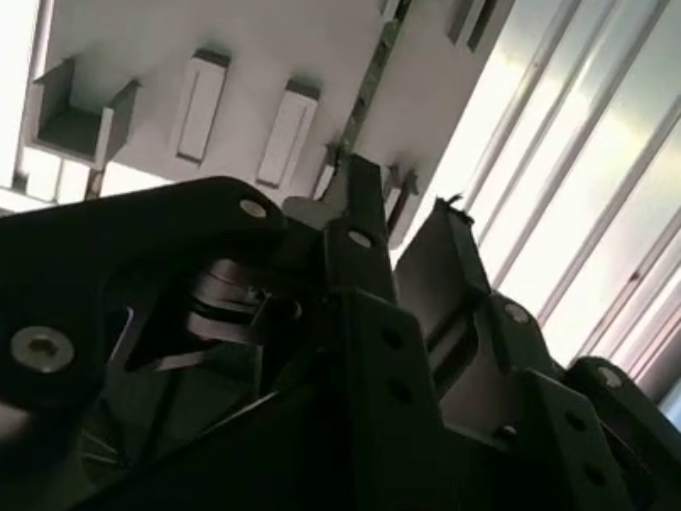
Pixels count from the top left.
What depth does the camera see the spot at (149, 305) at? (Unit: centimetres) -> I'd estimate 9.6 cm.
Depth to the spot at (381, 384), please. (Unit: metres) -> It's roughly 0.081 m from the lens.
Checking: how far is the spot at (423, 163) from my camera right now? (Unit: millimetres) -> It's about 360 mm away.
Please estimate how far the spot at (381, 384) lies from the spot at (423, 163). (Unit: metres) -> It's about 0.289 m.
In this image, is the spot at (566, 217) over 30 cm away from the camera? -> Yes
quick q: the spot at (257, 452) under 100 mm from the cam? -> Yes
